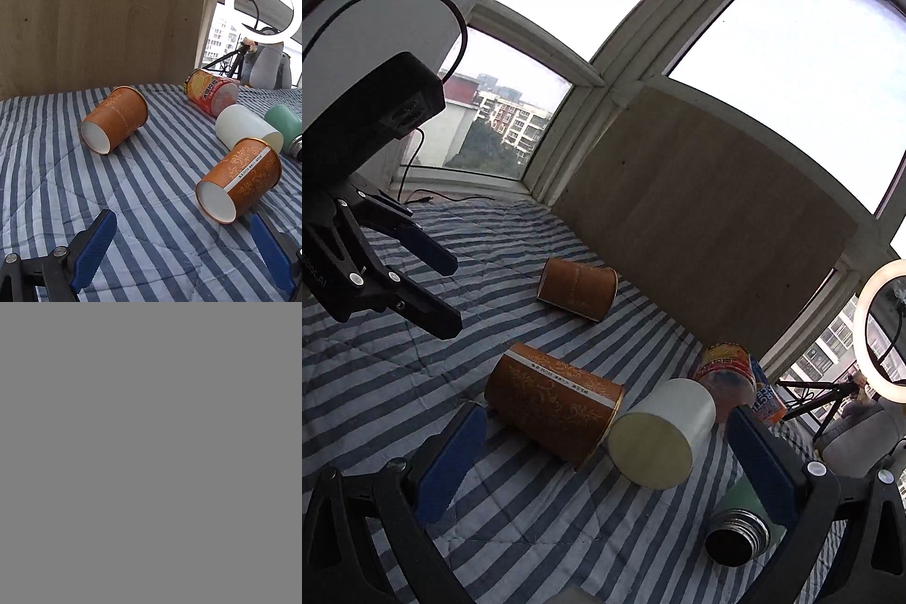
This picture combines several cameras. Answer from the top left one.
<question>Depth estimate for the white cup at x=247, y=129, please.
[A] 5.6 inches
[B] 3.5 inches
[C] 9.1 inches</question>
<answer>C</answer>
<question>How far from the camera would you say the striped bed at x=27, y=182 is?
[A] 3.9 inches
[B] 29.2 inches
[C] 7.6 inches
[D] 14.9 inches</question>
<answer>C</answer>
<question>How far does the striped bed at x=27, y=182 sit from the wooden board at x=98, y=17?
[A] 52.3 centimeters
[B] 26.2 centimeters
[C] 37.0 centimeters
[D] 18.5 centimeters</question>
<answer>C</answer>
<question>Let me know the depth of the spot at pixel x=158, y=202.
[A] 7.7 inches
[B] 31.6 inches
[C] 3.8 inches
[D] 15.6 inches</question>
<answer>A</answer>
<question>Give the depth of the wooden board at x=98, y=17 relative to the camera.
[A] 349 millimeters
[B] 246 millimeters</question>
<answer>A</answer>
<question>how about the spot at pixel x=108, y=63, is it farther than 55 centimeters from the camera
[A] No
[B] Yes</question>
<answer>A</answer>
